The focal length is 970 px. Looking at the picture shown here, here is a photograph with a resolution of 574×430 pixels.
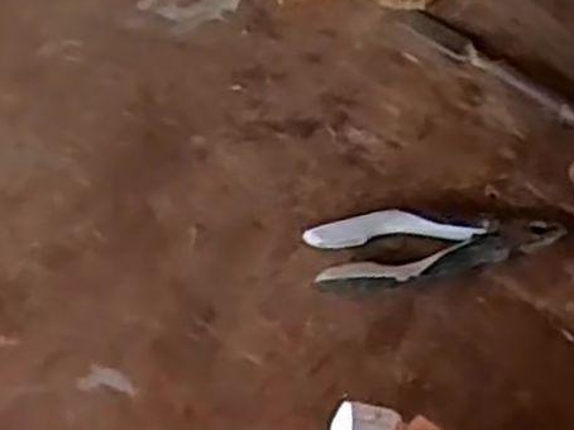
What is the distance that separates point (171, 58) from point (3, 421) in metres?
0.32

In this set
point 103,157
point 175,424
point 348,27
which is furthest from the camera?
point 348,27

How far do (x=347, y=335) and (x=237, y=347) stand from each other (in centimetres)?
7.7

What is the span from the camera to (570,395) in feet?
2.20

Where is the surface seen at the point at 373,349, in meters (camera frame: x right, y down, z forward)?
(0.062, 0.096, 0.692)

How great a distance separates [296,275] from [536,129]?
0.789 feet

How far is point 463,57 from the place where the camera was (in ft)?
2.67

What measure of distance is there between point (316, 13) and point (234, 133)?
14.0 cm

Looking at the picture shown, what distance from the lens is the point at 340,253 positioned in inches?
28.05

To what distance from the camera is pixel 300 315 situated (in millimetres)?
684

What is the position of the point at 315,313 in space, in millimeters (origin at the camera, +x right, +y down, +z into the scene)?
(20, 69, 685)

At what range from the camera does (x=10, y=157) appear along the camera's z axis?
0.73m

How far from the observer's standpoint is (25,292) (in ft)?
2.25

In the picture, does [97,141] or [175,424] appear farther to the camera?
[97,141]

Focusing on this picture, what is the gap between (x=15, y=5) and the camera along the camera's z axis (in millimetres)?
805

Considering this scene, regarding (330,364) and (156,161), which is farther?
(156,161)

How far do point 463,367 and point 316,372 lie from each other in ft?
0.35

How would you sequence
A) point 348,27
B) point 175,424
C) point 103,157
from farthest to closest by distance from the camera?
point 348,27
point 103,157
point 175,424

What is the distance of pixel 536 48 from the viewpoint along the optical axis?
83.0 centimetres

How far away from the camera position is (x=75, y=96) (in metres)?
0.77

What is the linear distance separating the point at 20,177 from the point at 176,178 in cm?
11.3

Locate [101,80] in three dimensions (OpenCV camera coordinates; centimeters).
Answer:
(-14.8, -10.8, 78.2)

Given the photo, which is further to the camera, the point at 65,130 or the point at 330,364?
the point at 65,130
